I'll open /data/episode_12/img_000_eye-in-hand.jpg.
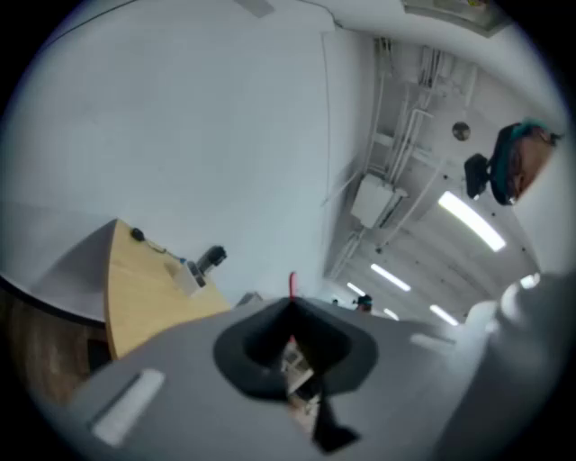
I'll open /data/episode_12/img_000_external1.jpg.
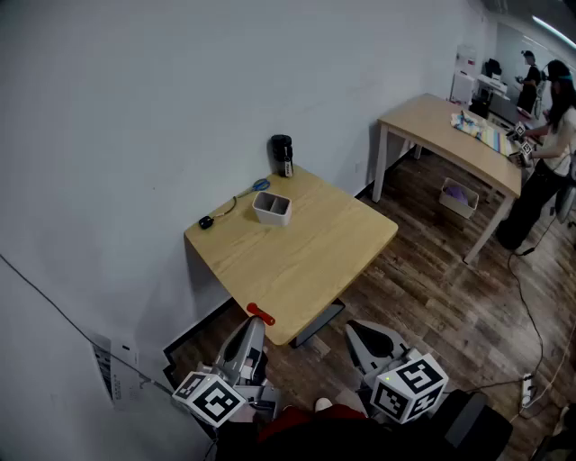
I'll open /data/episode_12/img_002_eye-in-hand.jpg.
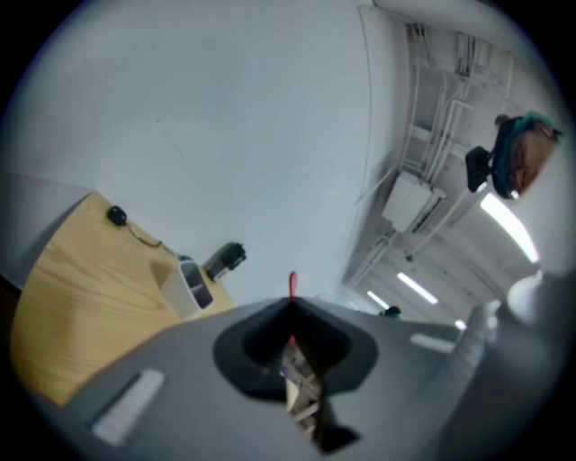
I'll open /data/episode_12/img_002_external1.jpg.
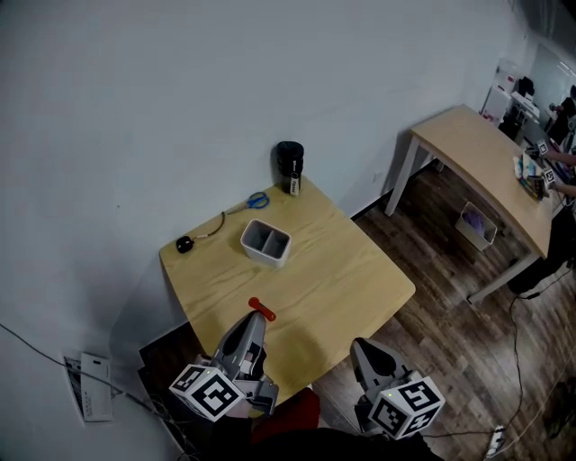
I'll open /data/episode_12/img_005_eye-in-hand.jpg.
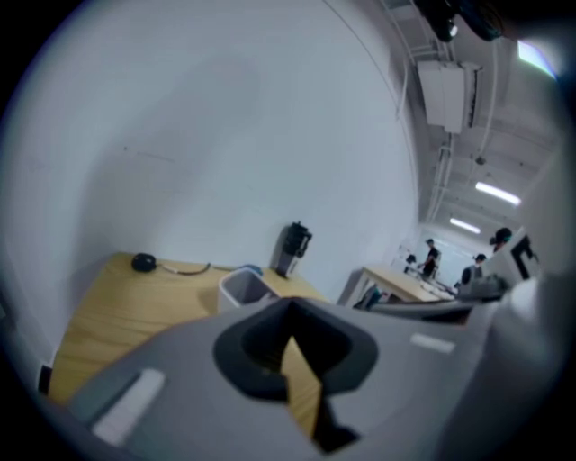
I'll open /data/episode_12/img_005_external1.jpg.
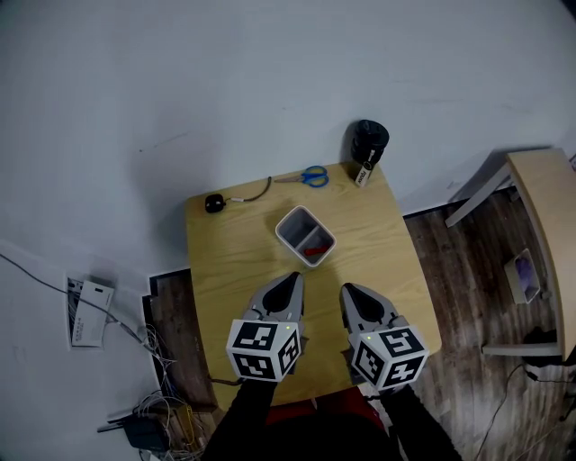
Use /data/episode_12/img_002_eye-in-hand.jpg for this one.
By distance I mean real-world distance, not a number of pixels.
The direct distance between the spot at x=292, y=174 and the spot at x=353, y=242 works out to 2.4 m.
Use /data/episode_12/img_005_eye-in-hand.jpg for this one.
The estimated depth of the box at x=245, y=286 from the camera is 0.3 m.
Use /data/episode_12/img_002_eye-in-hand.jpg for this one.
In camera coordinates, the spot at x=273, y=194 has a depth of 0.6 m.
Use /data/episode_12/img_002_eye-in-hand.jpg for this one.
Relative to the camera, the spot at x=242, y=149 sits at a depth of 0.4 m.
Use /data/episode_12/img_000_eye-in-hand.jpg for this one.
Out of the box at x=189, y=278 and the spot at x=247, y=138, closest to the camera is the box at x=189, y=278.
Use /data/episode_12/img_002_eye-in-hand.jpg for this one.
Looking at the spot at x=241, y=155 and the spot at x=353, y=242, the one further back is the spot at x=353, y=242.
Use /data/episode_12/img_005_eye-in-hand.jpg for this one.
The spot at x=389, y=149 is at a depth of 0.8 m.
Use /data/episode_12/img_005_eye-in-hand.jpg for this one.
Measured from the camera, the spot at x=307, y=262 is 0.6 m away.
